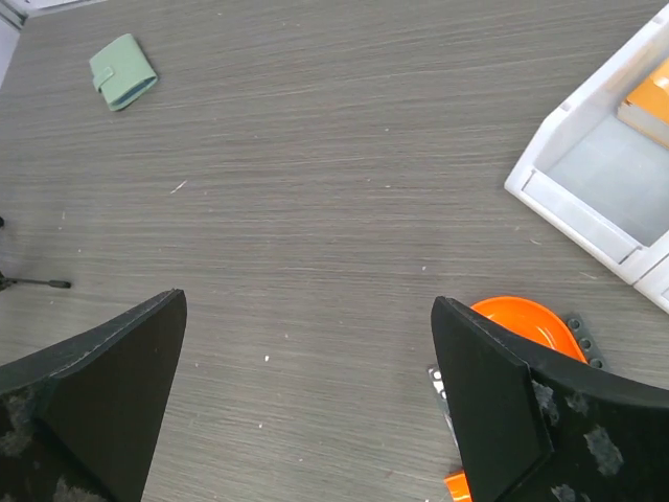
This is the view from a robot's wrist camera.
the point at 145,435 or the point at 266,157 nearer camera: the point at 145,435
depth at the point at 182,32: 619 mm
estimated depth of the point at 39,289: 565 mm
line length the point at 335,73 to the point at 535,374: 486 mm
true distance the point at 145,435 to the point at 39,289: 561 mm
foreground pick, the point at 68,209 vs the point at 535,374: the point at 535,374
